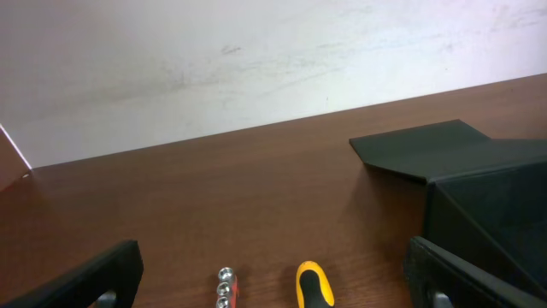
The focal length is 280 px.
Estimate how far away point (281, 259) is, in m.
0.303
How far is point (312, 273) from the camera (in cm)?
24.6
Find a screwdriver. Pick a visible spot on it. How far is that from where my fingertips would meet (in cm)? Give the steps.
Where the fingertips would meet: pixel (271, 253), depth ~ 9.5 cm
Screwdriver: pixel (314, 292), depth ~ 23.1 cm
Ahead = object depth - fingertip depth = 23.1 - 9.5 = 13.6 cm
Right of the fingertips ~ 3.4 cm
Down from the fingertips ~ 8.1 cm
Straight-line distance = sqrt(ahead**2 + right**2 + down**2) = sqrt(13.6**2 + 3.4**2 + 8.1**2) = 16.2 cm
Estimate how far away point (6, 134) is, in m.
0.590
